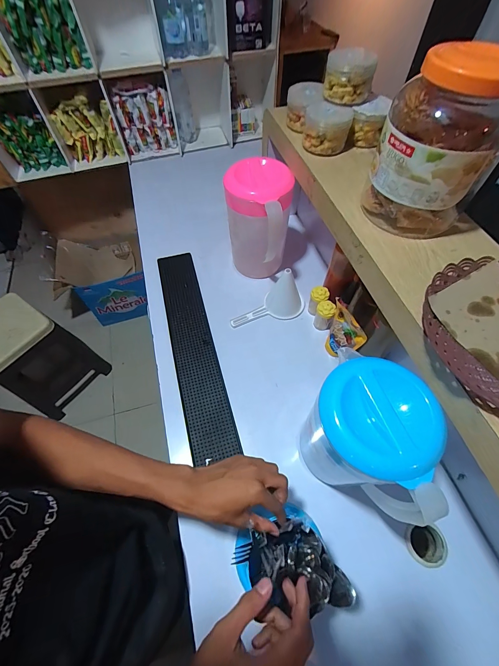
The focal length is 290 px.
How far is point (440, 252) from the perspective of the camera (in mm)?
437

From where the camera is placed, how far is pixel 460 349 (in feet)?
1.15

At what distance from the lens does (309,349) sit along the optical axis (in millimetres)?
695

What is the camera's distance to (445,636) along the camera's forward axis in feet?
1.42

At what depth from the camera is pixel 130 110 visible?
39.01 inches

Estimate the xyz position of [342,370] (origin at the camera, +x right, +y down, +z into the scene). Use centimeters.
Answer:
(12.8, 5.2, 39.7)

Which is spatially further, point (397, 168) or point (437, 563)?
point (437, 563)

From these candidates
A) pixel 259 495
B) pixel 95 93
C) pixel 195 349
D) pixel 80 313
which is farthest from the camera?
pixel 80 313

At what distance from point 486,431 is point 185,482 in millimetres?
353

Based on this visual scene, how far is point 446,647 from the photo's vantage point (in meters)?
0.43

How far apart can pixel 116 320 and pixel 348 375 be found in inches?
60.68

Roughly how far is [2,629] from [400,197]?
652 mm

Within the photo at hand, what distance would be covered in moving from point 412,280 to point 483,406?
18.1 centimetres

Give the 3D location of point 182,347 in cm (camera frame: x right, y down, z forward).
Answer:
(-16.6, 3.7, 71.2)

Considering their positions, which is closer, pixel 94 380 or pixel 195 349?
pixel 195 349

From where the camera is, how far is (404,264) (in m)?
0.42

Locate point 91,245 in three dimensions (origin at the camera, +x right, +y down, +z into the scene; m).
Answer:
(-0.838, -0.462, 1.528)

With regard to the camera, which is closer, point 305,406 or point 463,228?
point 463,228

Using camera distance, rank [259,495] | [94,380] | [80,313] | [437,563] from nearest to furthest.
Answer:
[259,495] → [437,563] → [94,380] → [80,313]

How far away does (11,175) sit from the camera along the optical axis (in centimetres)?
100.3

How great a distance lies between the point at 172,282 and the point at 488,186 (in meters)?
1.89

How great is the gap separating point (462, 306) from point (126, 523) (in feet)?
1.75

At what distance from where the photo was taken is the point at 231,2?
91.9 cm
